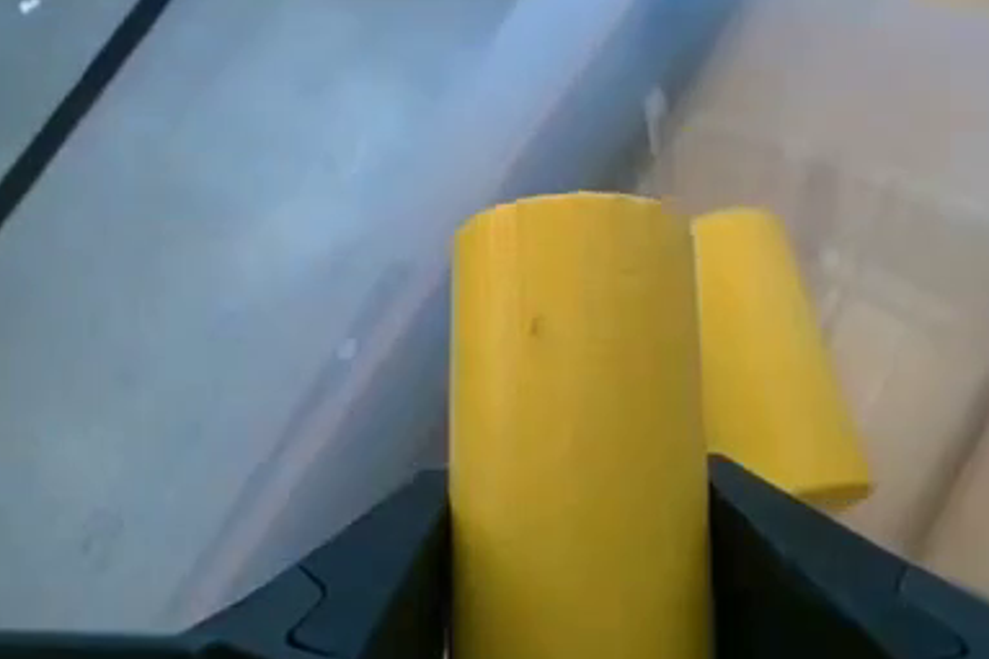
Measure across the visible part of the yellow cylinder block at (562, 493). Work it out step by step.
Physical size ~ 2.8 cm
Endpoints: (450, 493), (706, 493)
Size in pixels = 706 - 450 = 256 px
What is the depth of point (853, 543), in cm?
7.8
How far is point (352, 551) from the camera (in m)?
0.076
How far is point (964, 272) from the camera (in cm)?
19.0
